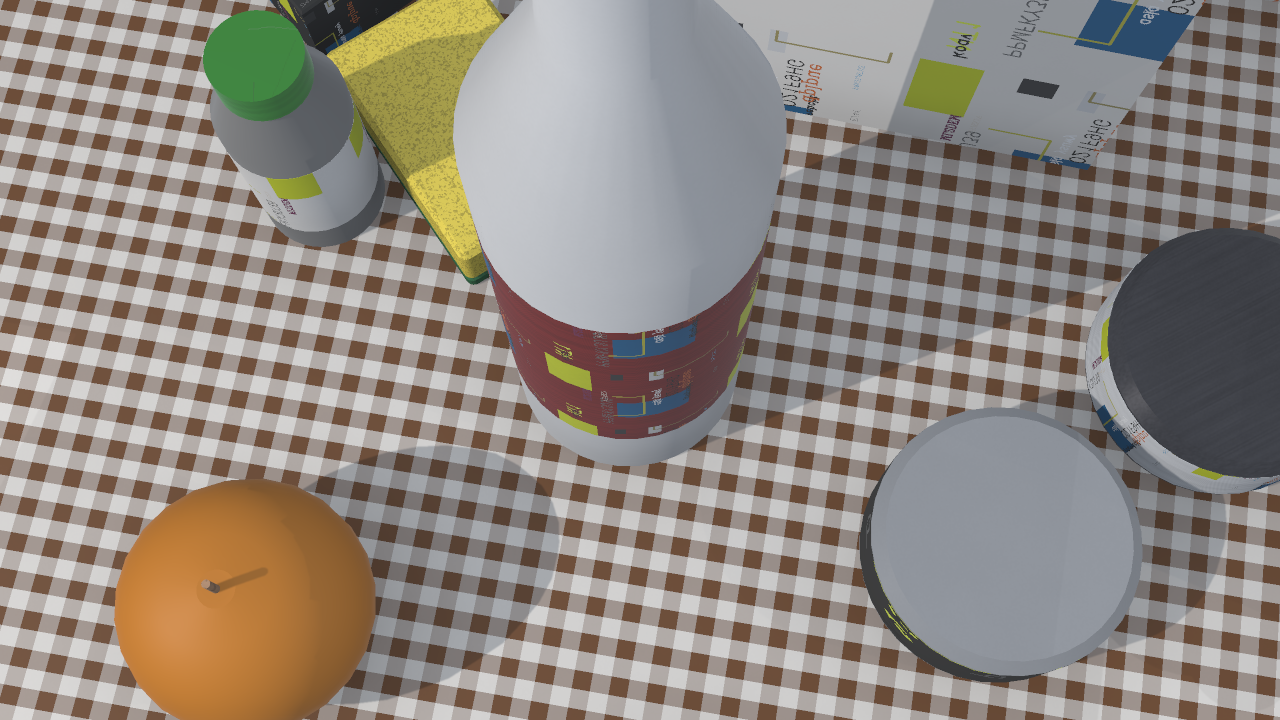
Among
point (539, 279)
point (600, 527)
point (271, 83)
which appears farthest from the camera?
point (600, 527)

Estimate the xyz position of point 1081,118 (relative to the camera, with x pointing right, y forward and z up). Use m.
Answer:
(0.149, 0.502, 0.081)

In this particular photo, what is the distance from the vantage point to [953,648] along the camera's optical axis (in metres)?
0.456

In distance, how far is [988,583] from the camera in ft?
1.510

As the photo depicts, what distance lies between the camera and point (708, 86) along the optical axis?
0.980 ft

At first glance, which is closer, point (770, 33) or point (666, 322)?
point (666, 322)

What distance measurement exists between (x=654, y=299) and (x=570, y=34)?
0.277 ft

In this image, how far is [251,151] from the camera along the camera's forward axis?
459mm

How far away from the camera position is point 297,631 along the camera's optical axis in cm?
42.8

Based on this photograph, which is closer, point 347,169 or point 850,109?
point 347,169

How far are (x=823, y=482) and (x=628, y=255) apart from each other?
0.672 ft

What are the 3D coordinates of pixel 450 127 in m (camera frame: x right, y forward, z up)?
(-0.065, 0.512, 0.080)

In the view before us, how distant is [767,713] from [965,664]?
6.8cm

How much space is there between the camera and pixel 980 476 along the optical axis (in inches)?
18.49

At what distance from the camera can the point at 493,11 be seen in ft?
1.722

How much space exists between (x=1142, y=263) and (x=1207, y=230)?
0.026 m

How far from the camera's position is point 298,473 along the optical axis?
507 millimetres

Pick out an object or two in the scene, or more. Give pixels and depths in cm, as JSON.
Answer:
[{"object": "can", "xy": [1000, 545], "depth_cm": 46.3}]
